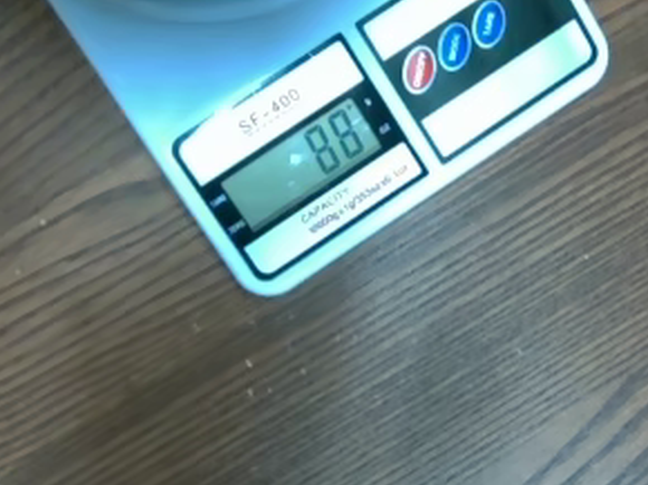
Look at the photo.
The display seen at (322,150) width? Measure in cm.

About 2.0 cm

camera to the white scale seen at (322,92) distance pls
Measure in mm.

About 242 mm

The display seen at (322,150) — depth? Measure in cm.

About 24.5 cm

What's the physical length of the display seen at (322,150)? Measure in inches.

About 2.1 in

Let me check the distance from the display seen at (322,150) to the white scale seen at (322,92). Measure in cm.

About 1.9 cm

